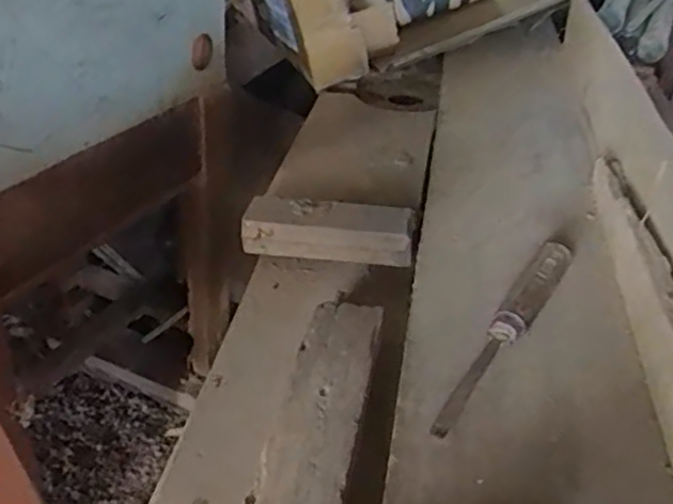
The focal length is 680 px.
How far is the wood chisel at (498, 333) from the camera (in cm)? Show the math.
Edges: (562, 244), (435, 435)
Real size ≈ 15.8 cm
Apparent size = √((562 − 435)² + (435 − 244)²) = 229 px
Depth = focal length × real size / apparent size = 680 × 15.8 / 229 = 46.9 cm
